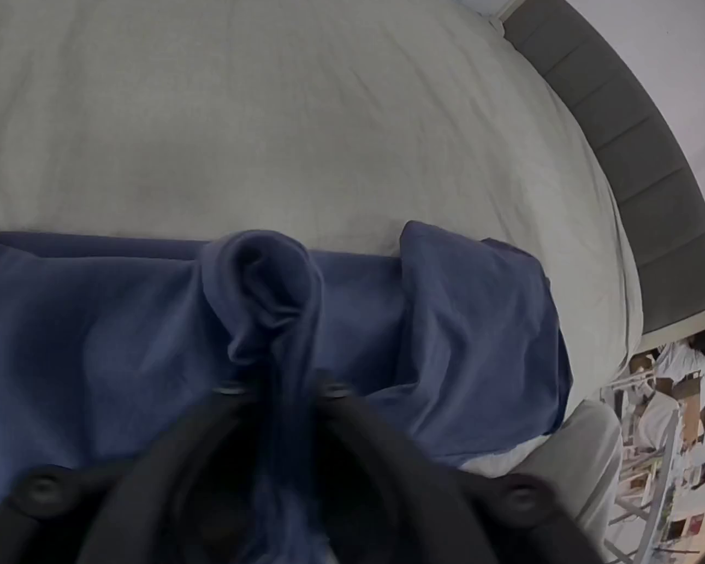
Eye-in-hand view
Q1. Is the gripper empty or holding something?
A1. Holding some fabric

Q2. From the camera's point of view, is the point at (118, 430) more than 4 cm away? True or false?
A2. True.

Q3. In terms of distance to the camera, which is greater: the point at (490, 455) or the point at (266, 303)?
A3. The point at (490, 455).

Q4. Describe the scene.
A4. A black two-fingered gripper is pinching up part of a dark blue cloth item lying on a bed with a pale greyish sheet. A grey panelled headboard curves along the upper right because of the wide-angle lens. At the lower right are some grey fabric and a cluttered area beyond the bed.

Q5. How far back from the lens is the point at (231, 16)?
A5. About 19.2 cm.

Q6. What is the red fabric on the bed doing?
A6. The fabric is blue, not red; it's being gripped.

